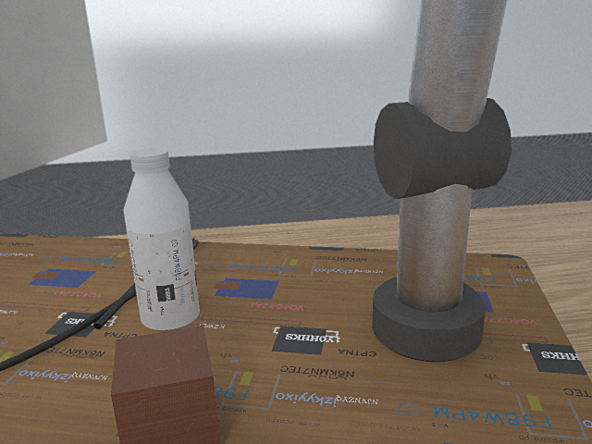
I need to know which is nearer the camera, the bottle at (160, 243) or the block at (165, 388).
the block
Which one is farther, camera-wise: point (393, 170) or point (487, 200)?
point (487, 200)
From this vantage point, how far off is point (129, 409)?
approximately 29.8 cm
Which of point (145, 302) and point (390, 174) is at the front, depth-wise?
point (390, 174)
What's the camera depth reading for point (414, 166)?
approximately 34.6 cm
